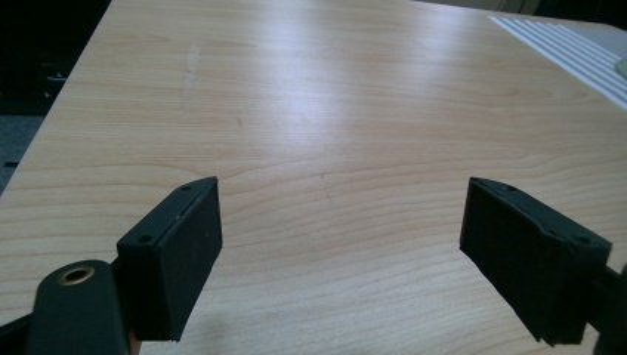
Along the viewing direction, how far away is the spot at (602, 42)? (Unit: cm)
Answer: 49.4
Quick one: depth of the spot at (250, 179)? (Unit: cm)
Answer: 17.4
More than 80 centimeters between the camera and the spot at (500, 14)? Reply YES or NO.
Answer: NO
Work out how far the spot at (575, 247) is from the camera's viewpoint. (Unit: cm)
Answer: 6.3
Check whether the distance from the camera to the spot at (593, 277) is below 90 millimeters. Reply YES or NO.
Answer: YES
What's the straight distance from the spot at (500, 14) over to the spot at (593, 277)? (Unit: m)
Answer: 0.575
